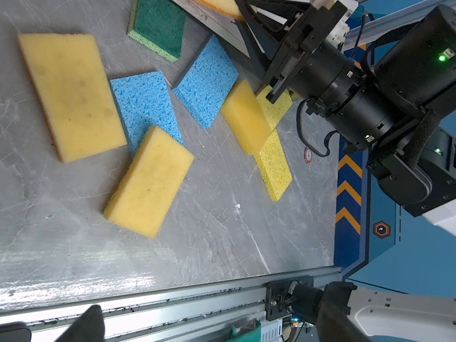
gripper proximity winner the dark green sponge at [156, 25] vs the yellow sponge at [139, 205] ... yellow sponge
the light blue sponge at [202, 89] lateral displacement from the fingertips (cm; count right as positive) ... -1.0
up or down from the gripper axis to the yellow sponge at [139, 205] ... down
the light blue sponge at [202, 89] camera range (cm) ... 38.6
